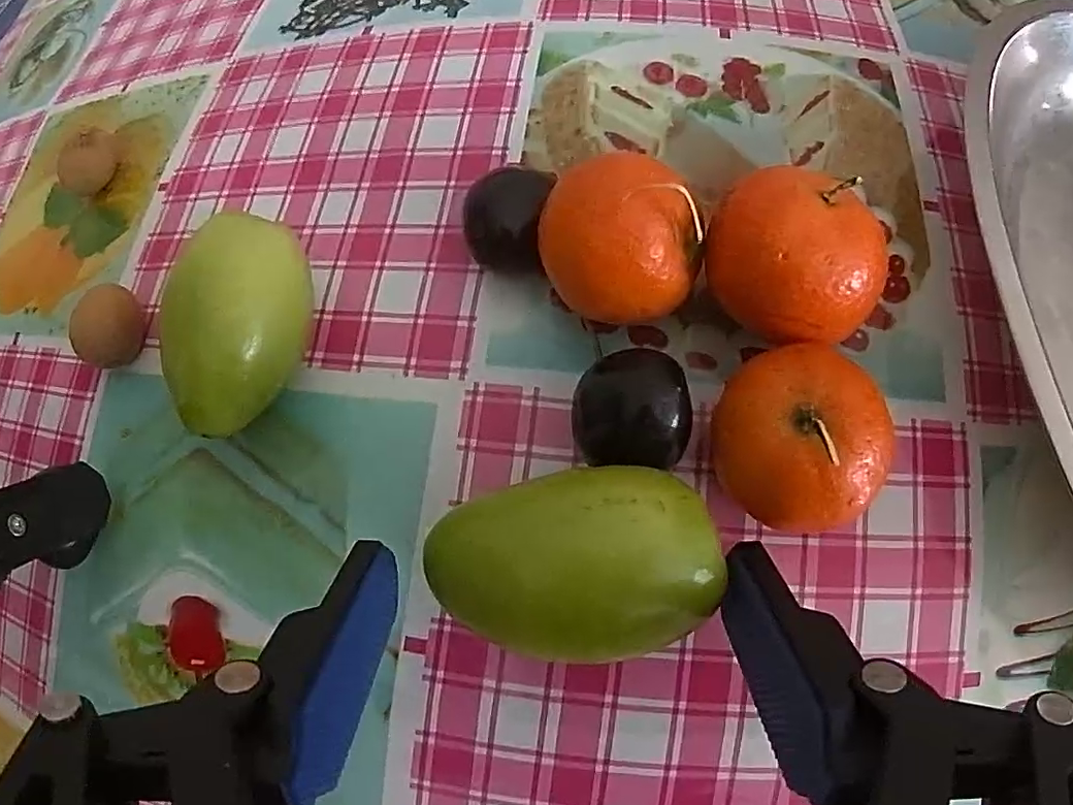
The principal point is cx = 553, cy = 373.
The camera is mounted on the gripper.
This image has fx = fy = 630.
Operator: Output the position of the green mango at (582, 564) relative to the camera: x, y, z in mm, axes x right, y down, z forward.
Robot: (5, 28, 98)
